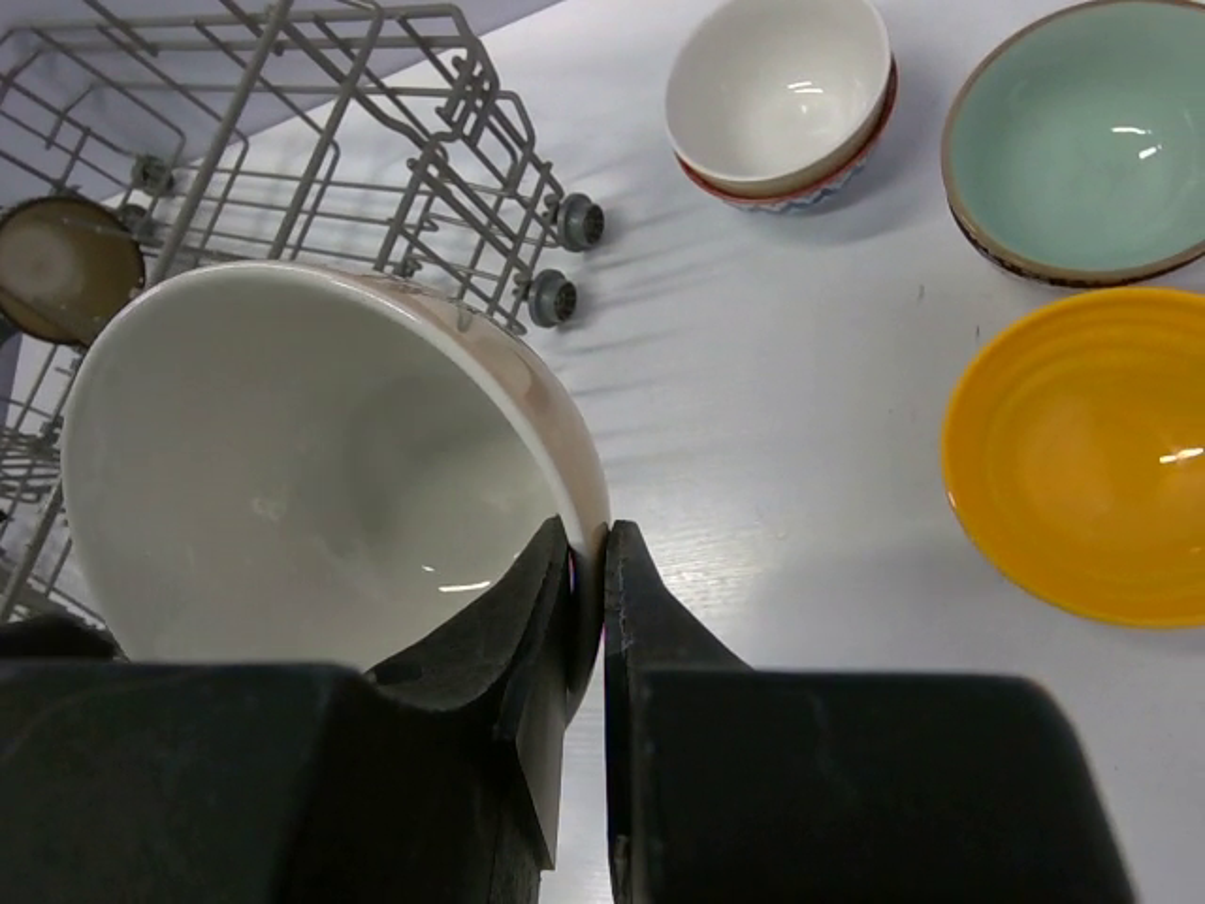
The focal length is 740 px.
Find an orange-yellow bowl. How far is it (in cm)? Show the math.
Location: (1074, 441)
Opposite edges: (1074, 298), (1074, 611)
Size in pixels = 611 − 298 = 313 px
Real size ≈ 11.8 cm
Distance = focal length × real size / size in pixels = 740 × 11.8 / 313 = 27.9 cm
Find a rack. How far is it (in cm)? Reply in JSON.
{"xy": [132, 113], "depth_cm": 61.7}
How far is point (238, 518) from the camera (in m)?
0.180
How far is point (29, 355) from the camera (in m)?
0.703
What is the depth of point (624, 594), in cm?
10.1
